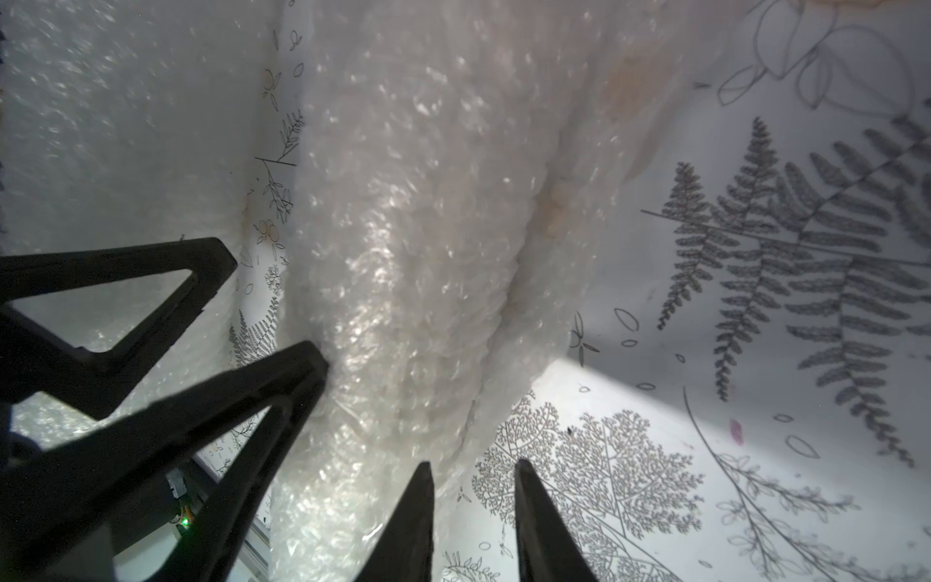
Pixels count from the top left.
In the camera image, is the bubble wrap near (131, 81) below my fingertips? No
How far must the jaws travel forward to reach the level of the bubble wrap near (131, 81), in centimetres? Approx. 8.8 centimetres
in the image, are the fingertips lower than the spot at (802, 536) No
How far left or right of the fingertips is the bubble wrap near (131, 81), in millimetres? Left: 137 millimetres
